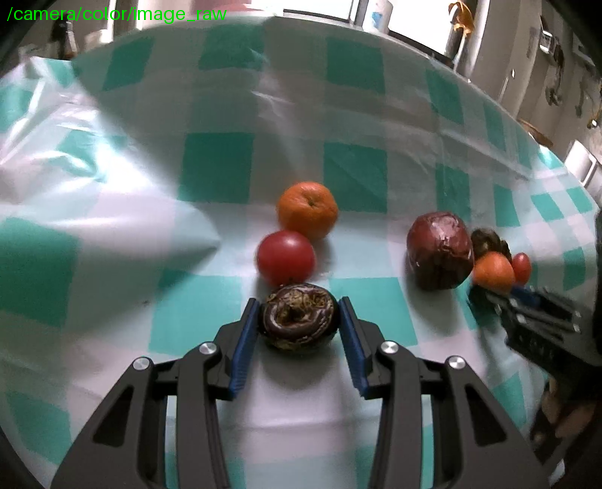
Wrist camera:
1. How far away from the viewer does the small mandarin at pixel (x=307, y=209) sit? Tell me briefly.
The camera is 15.0 cm from the small mandarin at pixel (x=307, y=209).
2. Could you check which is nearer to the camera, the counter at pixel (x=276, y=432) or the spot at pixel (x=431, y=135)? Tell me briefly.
The counter at pixel (x=276, y=432) is closer to the camera.
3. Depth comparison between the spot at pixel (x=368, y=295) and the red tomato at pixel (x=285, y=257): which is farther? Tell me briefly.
The spot at pixel (x=368, y=295) is more distant.
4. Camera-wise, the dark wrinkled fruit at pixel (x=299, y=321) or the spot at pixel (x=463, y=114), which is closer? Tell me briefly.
Pretty sure it's the dark wrinkled fruit at pixel (x=299, y=321).
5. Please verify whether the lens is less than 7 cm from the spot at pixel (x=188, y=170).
No.
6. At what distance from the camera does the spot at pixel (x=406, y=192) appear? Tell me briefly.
19.4 cm or so.
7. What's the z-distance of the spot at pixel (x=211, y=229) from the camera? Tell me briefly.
16.2 cm or so.
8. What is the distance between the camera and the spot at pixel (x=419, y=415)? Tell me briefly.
The camera is 4.3 cm from the spot at pixel (x=419, y=415).
